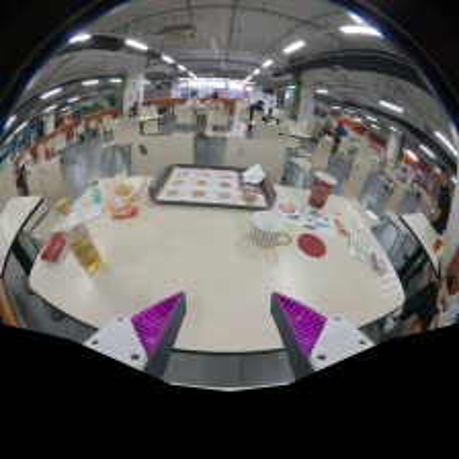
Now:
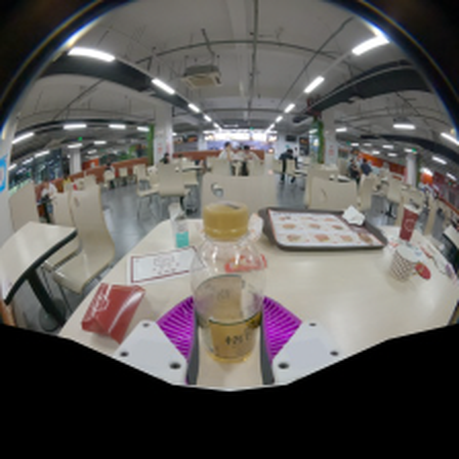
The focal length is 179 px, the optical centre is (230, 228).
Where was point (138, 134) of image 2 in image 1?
[111, 85]
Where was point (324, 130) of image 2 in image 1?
[303, 88]
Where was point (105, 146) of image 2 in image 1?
[78, 101]
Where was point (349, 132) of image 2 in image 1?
[331, 95]
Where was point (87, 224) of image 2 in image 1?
[52, 188]
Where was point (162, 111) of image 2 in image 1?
[136, 63]
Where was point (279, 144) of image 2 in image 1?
[255, 94]
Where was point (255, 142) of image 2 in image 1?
[230, 90]
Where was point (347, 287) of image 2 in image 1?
[183, 238]
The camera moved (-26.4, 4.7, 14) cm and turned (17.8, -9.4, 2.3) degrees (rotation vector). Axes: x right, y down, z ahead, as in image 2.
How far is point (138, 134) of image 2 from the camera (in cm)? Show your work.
Match in image 1: (111, 85)
Lens distortion: too large to triangulate
Estimated depth ~ 635.9 cm
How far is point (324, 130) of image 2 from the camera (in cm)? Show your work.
Match in image 1: (303, 88)
Lens distortion: too large to triangulate
Estimated depth ~ 545.2 cm
